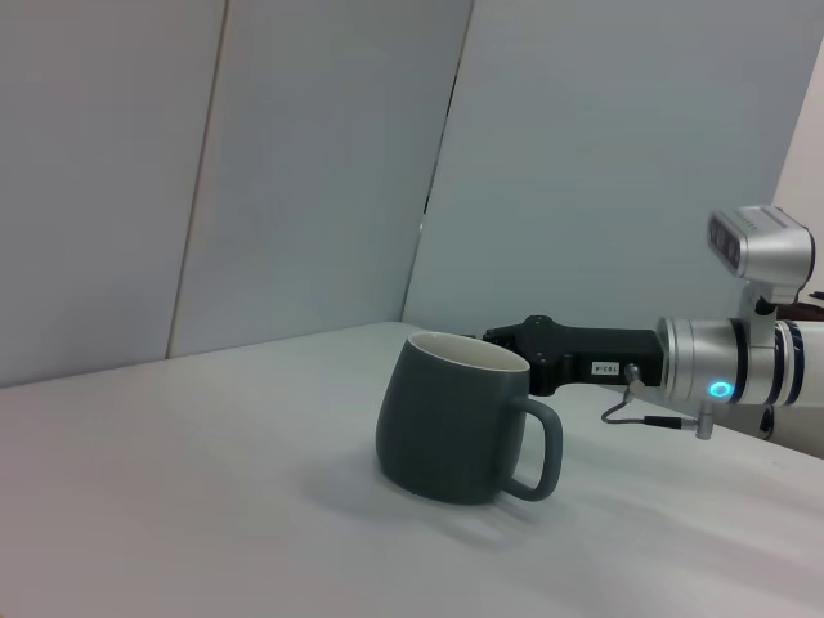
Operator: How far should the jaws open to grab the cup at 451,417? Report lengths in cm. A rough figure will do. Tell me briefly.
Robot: Somewhere near 12 centimetres.
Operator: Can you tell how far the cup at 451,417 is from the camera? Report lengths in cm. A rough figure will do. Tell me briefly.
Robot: 47 centimetres or so.
